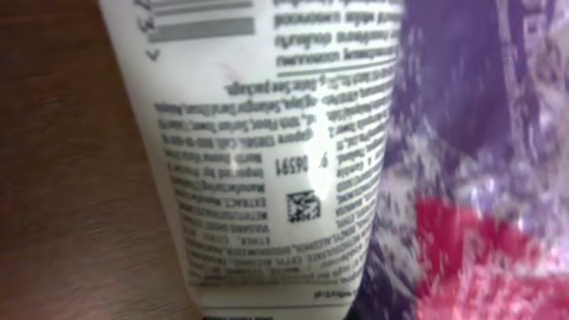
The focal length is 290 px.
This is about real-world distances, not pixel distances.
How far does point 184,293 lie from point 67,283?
42 mm

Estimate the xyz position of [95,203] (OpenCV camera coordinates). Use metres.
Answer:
(-0.069, 0.015, 0.104)

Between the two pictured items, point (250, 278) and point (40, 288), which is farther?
point (40, 288)

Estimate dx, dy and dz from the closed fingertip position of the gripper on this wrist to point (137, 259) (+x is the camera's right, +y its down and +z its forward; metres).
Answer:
(-0.056, 0.004, 0.014)

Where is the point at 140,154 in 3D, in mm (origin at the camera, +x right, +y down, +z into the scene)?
(-52, -2, 104)

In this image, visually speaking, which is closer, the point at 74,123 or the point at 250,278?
the point at 250,278

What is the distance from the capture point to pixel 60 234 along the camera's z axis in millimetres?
103

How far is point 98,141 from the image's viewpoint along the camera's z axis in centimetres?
10.1

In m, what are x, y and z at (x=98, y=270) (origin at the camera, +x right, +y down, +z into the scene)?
(-0.070, 0.041, 0.107)

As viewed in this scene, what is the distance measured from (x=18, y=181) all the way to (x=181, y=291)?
6.9 centimetres

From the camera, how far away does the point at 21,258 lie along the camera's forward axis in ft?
0.335

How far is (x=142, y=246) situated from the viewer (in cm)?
10.9

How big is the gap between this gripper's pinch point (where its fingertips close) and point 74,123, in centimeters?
8.5

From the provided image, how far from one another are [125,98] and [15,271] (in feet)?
0.243

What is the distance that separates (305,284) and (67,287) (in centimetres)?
9.6

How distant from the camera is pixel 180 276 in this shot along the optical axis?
4.47 inches

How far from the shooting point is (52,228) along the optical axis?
0.102 metres

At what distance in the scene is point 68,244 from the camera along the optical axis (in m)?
0.104

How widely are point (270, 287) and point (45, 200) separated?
88 millimetres

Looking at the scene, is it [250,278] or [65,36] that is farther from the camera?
[65,36]

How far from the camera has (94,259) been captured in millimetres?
107

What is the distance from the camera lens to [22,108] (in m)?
0.095
